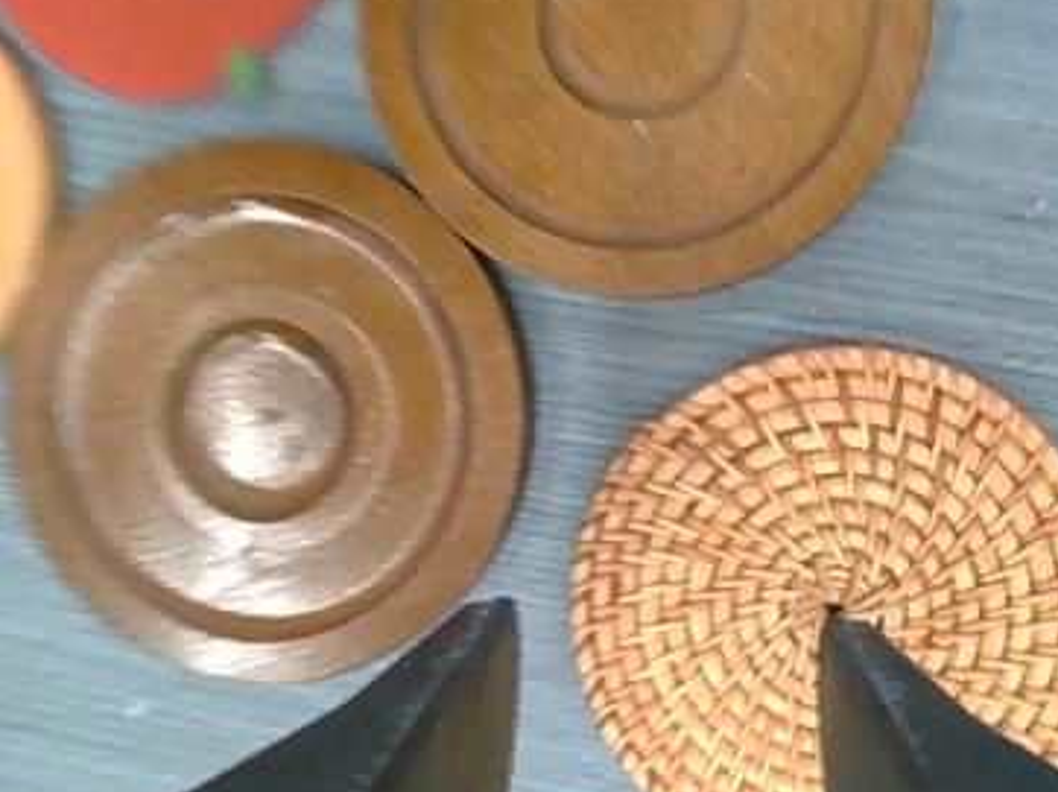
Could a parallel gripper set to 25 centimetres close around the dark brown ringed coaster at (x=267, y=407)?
Yes.
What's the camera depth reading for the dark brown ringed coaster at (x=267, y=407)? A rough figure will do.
26 centimetres.
